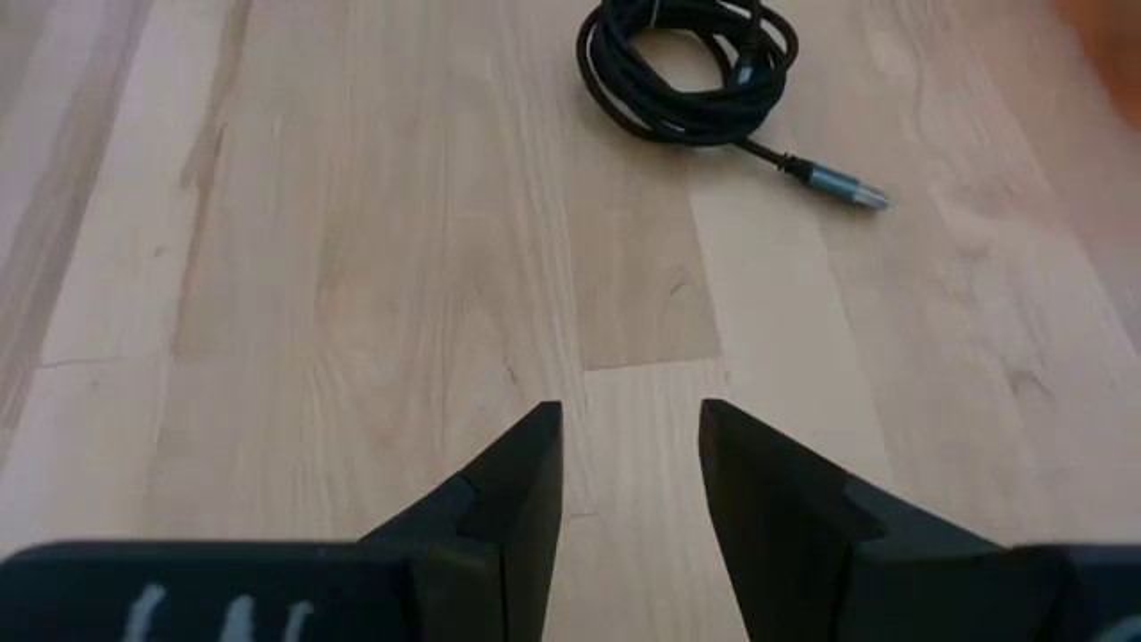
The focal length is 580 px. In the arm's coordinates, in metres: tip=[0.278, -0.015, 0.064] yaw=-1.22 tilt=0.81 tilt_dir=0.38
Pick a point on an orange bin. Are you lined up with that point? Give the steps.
Orange bin: pixel (1115, 63)
Going straight down, the gripper lands at: (616, 490)
Error right in the picture ≈ 0.212 m
Error up in the picture ≈ 0.171 m
Picture right, in the arm's axes = (cos(yaw), sin(yaw)) = (cos(-1.22), sin(-1.22)) = (0.344, -0.939)
Picture up, in the arm's axes = (-sin(yaw), cos(yaw)) = (0.939, 0.344)
Move = error right · picture right + error up · picture up = 0.212 · (0.344, -0.939) + 0.171 · (0.939, 0.344) = (0.233, -0.140) m
Target = tip + move = (0.278, -0.015) + (0.233, -0.140) = (0.511, -0.155) m
Length of the move = √(0.233² + (-0.140)²) = 0.272 m
Lined up (within 0.02 m)? 0.272 ≥ 0.02, so no
